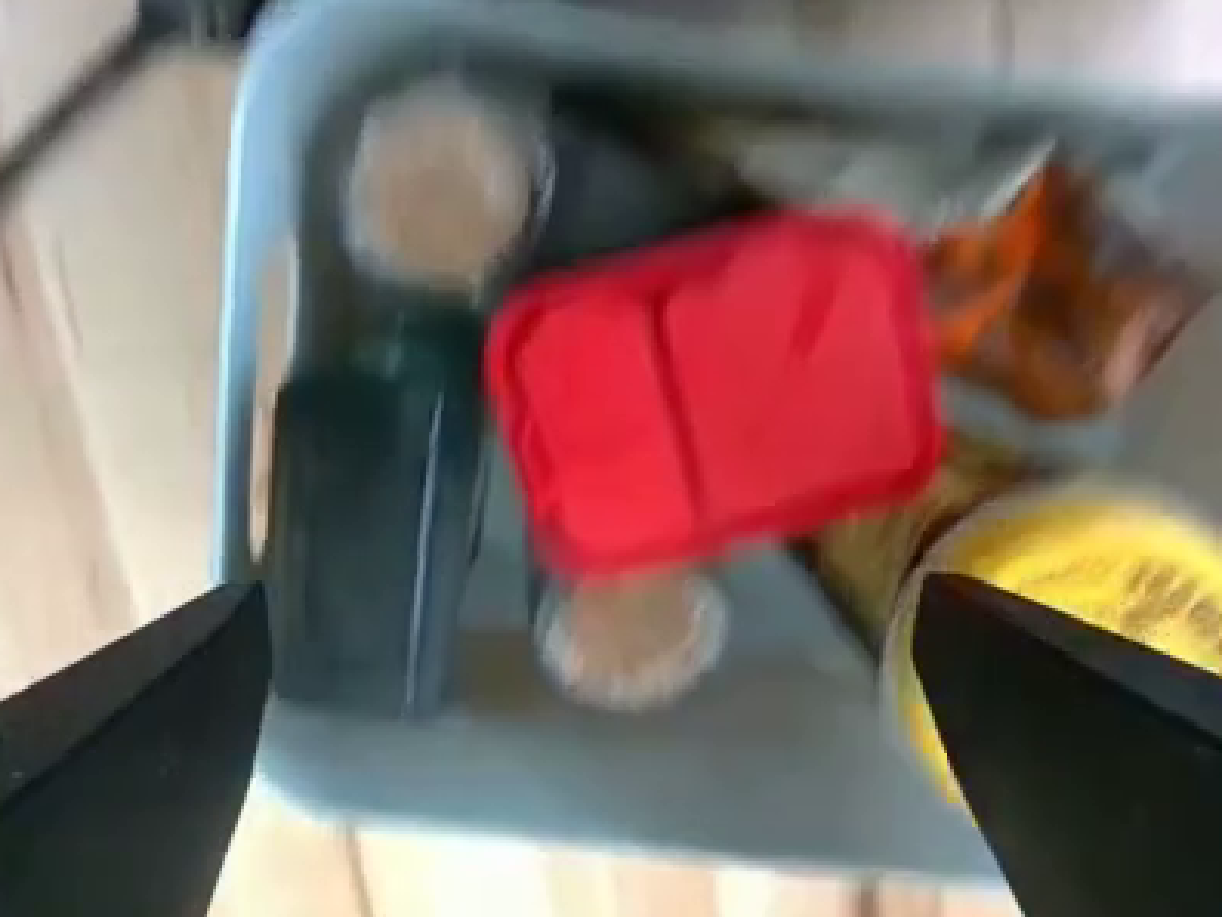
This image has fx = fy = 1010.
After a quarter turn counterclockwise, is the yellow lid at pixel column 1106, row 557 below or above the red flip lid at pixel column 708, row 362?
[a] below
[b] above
b
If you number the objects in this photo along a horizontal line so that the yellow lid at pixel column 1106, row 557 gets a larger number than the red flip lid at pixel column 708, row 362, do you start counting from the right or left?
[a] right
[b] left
b
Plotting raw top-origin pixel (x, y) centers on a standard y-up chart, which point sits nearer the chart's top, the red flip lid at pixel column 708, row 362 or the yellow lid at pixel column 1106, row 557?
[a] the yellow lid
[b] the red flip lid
a
